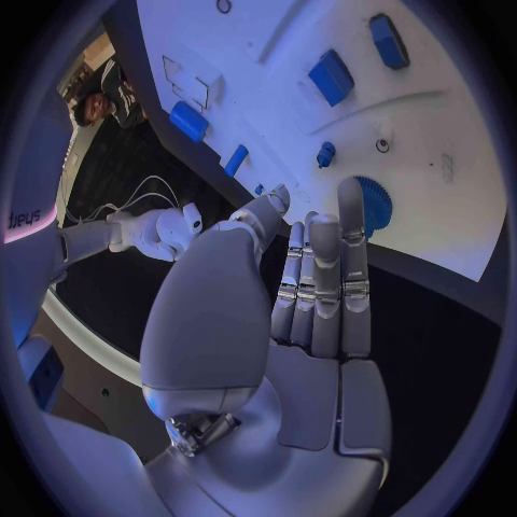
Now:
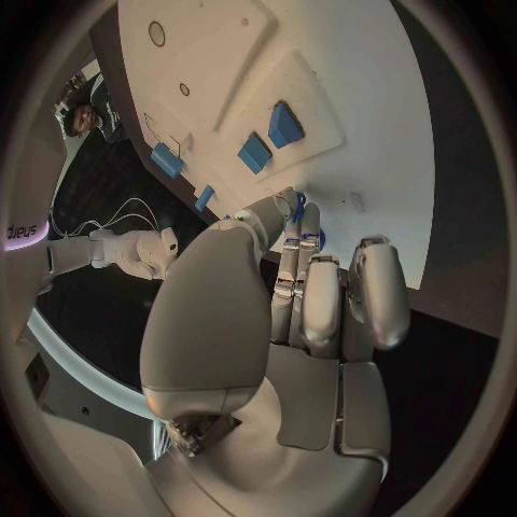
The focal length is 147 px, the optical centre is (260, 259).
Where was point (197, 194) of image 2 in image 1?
[223, 162]
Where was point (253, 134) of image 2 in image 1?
[330, 53]
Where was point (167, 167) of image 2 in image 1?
[189, 129]
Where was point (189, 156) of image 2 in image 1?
[216, 112]
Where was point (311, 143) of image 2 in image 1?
[414, 78]
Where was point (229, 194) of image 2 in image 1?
[269, 154]
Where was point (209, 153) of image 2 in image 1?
[246, 99]
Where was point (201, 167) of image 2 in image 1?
[233, 123]
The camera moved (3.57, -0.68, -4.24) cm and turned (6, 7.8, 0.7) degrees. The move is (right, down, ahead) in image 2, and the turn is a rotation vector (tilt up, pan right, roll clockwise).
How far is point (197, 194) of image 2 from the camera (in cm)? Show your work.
Match in image 1: (223, 162)
Lens distortion: too large to triangulate
Depth by eye ≈ 30.8 cm
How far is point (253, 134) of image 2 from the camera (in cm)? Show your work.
Match in image 1: (330, 53)
Lens distortion: too large to triangulate
Depth by eye ≈ 9.9 cm
